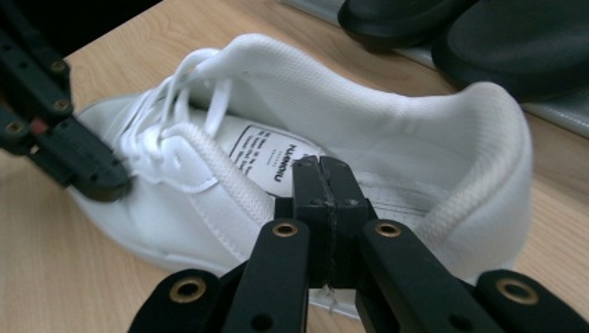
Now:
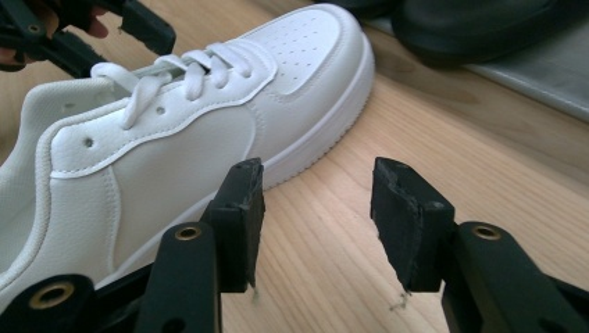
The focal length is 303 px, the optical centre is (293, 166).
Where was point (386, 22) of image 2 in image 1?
[424, 54]
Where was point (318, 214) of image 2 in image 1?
hidden
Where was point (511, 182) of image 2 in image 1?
[586, 244]
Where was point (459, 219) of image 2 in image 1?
hidden
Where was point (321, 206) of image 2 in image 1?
hidden
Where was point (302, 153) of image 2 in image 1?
hidden
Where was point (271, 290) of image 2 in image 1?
out of view
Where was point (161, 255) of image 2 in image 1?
on the gripper
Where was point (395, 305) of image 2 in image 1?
out of view
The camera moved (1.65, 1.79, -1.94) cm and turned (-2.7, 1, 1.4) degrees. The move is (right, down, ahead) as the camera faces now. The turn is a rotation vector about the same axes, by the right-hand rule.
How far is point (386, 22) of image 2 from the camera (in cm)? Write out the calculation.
Same point in image 1: (424, 54)
Lens distortion: small
Without the rotation = (424, 54) rotated by (2.7, -1, -1.4) degrees = (417, 35)
Disparity in x = 417 − 386 = 31 px
Pixels from centre = 417 − 293 = 124 px
Depth = (focal length × move right − pixels from centre × move ahead) ÷ disparity = (303 × 1.65 − 124 × (-1.94)) ÷ 31 = (499.95 − (-240.56)) ÷ 31 = 740.51 ÷ 31 = 23.9 cm
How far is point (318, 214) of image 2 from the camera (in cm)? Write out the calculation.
Same point in image 1: hidden, so can't triangulate
Depth ≈ 18.3 cm
